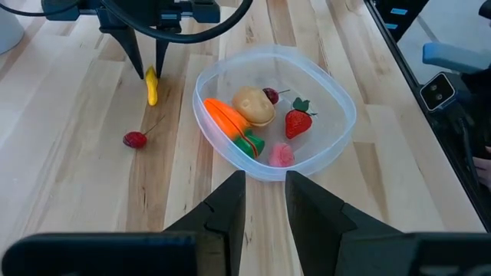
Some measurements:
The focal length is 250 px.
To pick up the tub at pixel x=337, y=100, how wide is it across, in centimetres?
19.8 cm
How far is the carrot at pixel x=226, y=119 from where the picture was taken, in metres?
0.271 m
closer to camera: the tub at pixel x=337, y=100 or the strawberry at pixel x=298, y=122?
the strawberry
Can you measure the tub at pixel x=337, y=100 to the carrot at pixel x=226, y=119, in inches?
6.6 in
